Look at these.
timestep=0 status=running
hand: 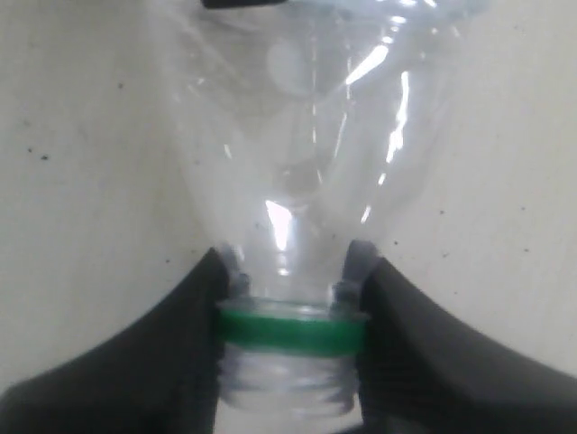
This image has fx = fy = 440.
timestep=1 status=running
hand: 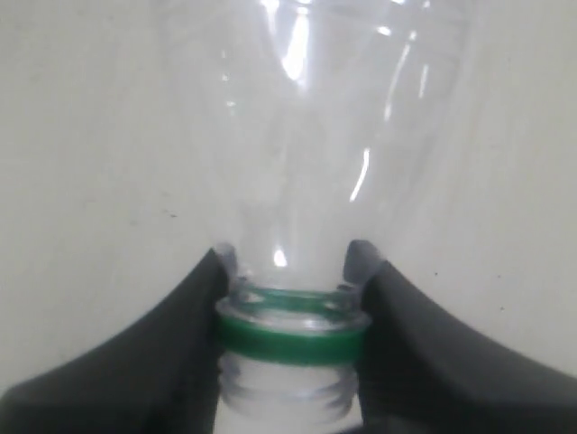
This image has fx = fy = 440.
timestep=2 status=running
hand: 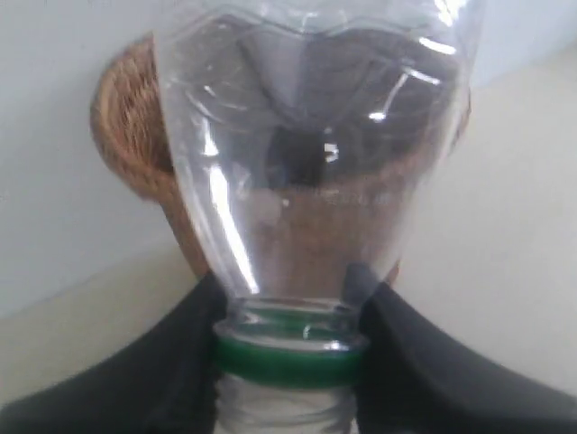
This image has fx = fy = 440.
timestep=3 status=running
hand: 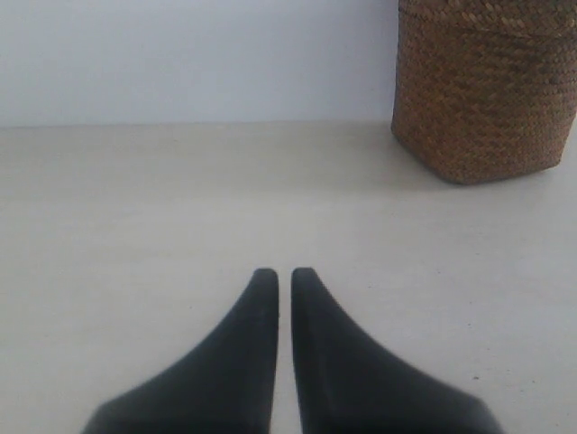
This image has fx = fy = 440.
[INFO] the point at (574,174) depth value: 0.562 m.
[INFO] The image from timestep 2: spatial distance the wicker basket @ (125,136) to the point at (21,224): 0.180 m.
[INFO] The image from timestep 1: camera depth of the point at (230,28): 0.200 m.
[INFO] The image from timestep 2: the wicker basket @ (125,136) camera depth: 0.318 m.
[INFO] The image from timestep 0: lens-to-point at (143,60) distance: 0.129 m.
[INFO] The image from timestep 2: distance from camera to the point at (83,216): 0.449 m.
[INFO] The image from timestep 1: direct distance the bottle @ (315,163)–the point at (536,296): 0.109 m.
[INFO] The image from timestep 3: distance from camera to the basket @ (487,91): 0.467 m.
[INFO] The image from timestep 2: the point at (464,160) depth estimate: 0.606 m.
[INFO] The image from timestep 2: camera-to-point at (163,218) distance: 0.508 m.
